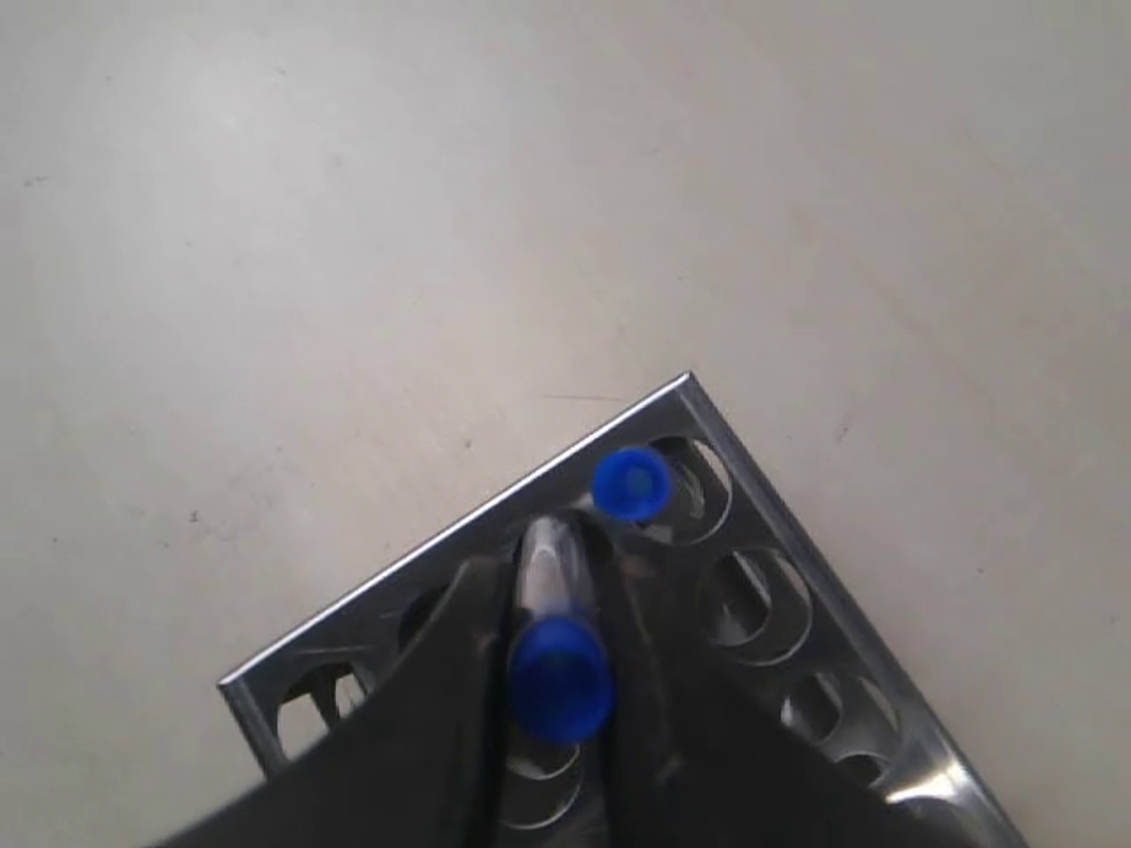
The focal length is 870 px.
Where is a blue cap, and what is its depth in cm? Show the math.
Location: (559, 670)
Edges: (509, 681), (612, 681)
Apparent size = 612 - 509 = 103 px
Physical size ≈ 1.1 cm
Depth = focal length * physical size / apparent size = 870 * 1.1 / 103 = 9.3 cm
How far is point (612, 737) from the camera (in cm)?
9.9
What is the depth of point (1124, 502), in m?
0.247
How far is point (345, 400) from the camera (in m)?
0.264
